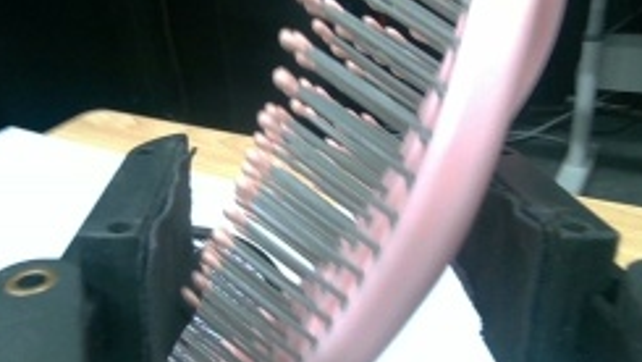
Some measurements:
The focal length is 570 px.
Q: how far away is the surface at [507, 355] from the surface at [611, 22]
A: 1.63 m.
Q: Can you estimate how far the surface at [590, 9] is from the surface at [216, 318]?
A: 1.55 m.
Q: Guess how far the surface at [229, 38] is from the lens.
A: 1.39 m.
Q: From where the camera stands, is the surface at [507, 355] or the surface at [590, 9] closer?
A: The surface at [507, 355].
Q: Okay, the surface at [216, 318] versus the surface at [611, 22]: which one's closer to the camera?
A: The surface at [216, 318].
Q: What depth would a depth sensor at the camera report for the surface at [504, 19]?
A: 0.07 m.
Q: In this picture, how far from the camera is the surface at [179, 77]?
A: 1.45 m.
